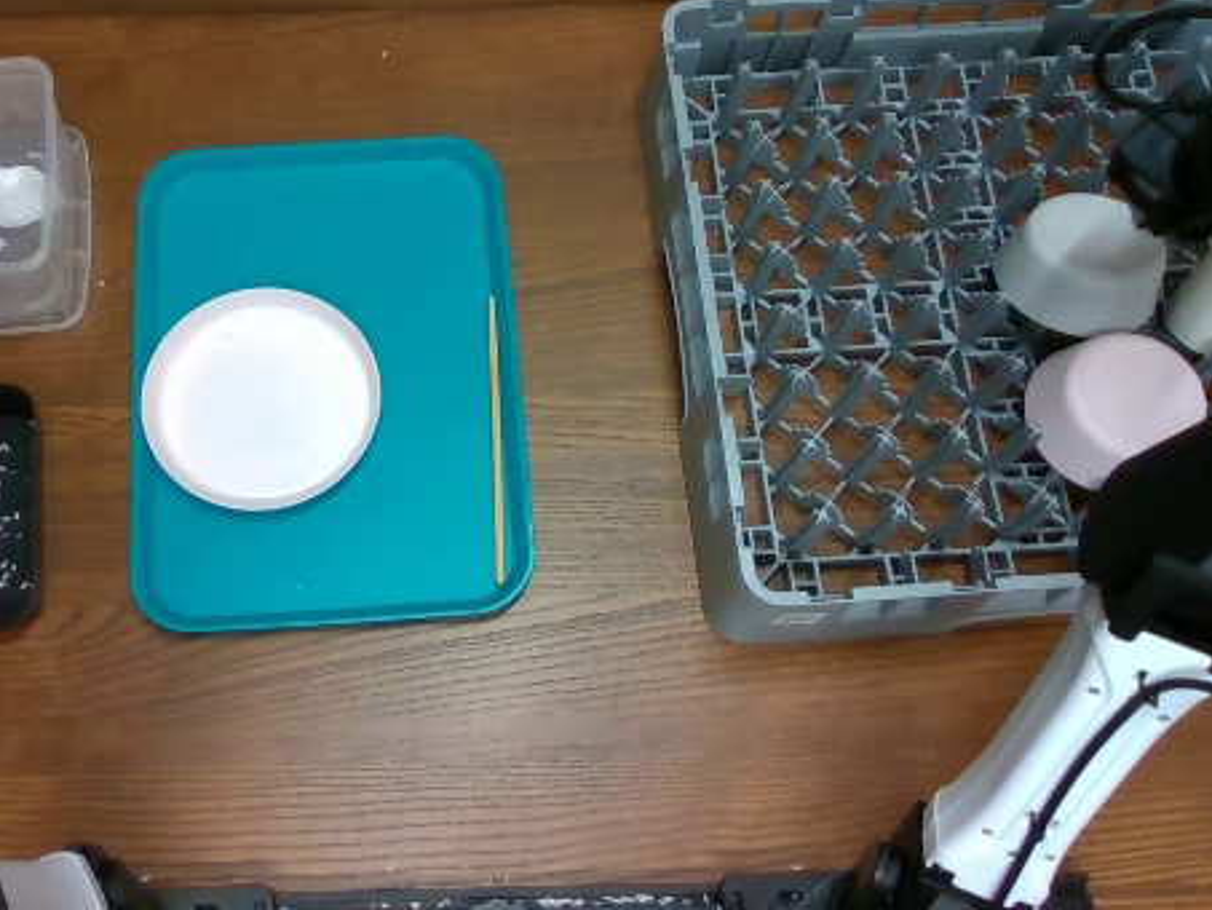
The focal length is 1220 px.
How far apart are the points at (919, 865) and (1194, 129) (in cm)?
44.7
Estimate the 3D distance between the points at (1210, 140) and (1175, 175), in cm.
4.2
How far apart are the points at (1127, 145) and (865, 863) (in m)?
0.45
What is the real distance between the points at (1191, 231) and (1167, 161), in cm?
4.6
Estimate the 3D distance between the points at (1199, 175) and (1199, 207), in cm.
2.8
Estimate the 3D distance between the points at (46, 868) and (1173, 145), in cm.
75.8
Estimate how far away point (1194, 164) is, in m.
0.69
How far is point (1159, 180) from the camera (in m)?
0.72
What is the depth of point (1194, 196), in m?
0.71
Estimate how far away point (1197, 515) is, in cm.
51.6
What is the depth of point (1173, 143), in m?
0.72
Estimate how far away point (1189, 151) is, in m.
0.70
